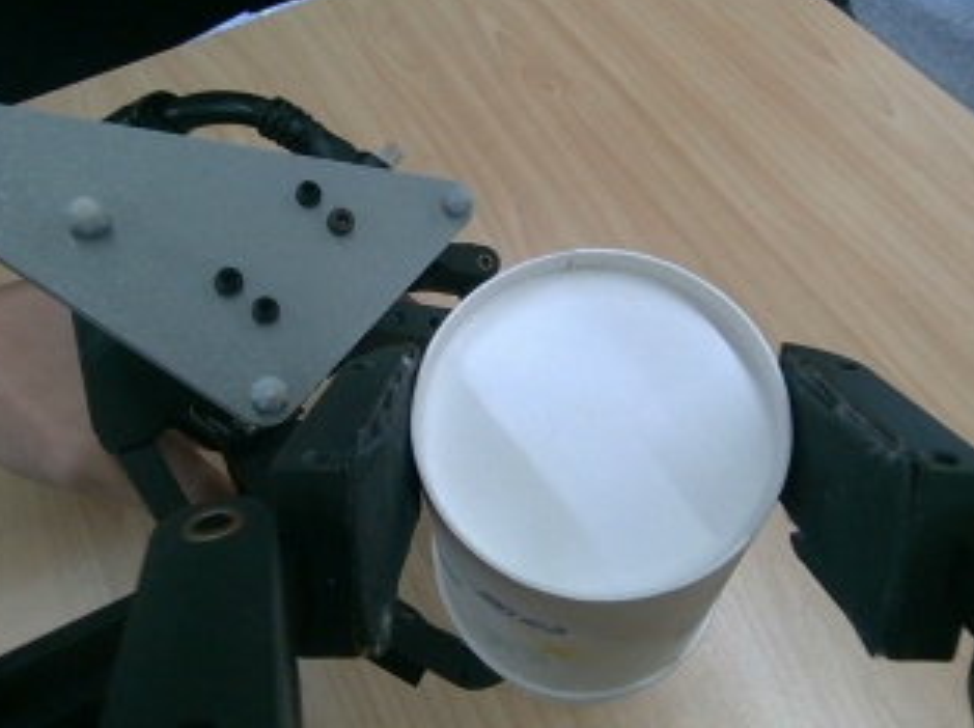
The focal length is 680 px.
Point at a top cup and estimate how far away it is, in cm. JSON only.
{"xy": [602, 434], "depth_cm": 8.9}
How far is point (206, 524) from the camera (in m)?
0.065
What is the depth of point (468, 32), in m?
0.444
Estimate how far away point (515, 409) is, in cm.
9.1
